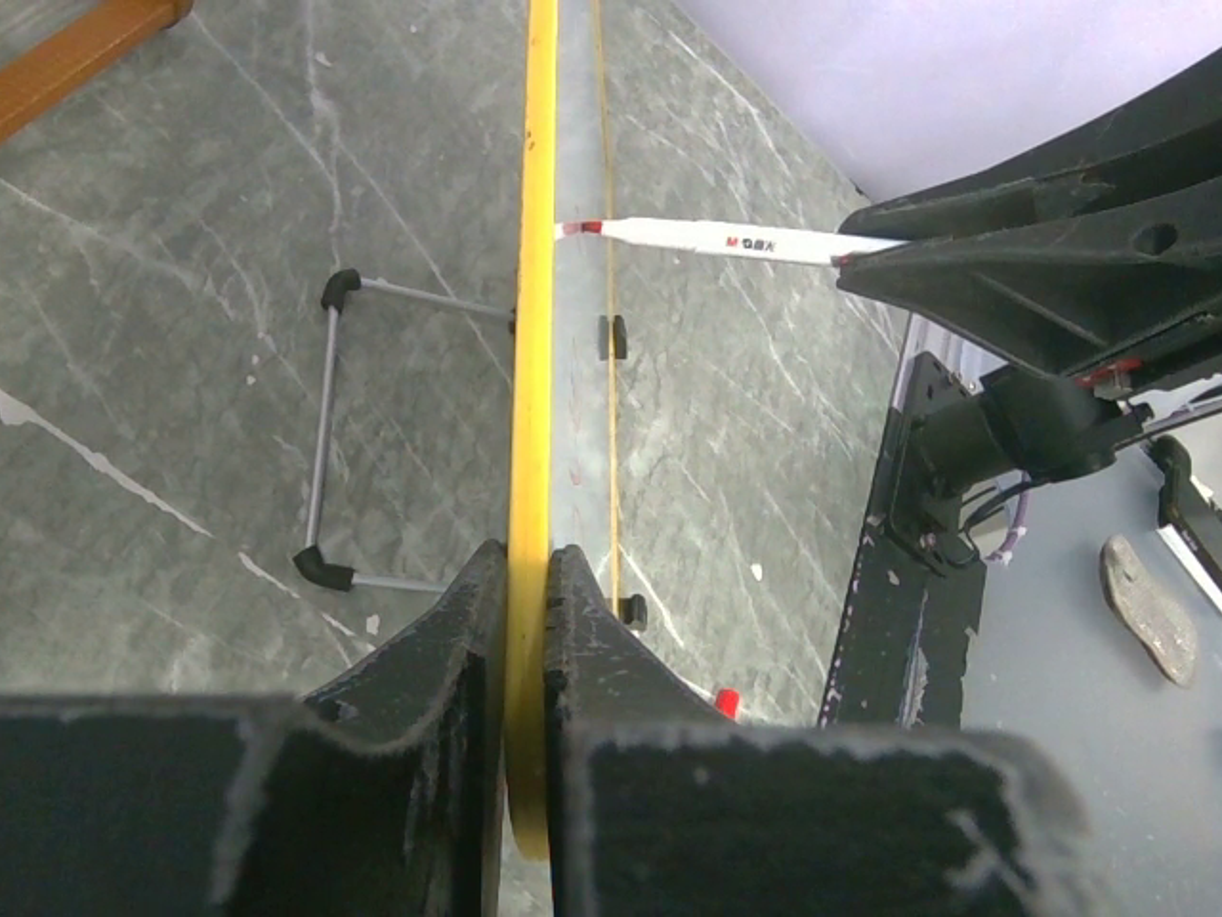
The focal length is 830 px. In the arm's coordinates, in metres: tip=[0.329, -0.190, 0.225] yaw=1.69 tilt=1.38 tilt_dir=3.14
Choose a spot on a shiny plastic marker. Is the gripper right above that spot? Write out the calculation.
Shiny plastic marker: pixel (799, 247)
Going straight down, the gripper lands at: (256, 718)
Gap right in the image ≈ 0.091 m
Gap up in the image ≈ 0.117 m
Image right, in the arm's axes = (cos(yaw), sin(yaw)) = (cos(1.69), sin(1.69)) = (-0.119, 0.993)
Image up, in the arm's axes = (-sin(yaw), cos(yaw)) = (-0.993, -0.119)
Move = gap right × image right + gap up × image up = 0.091 × (-0.119, 0.993) + 0.117 × (-0.993, -0.119) = (-0.127, 0.076) m
Target = tip + move = (0.329, -0.190) + (-0.127, 0.076) = (0.202, -0.114) m
Distance to move = √((-0.127)² + 0.076²) = 0.148 m
Lined up (within 0.02 m)? 0.148 ≥ 0.02, so no
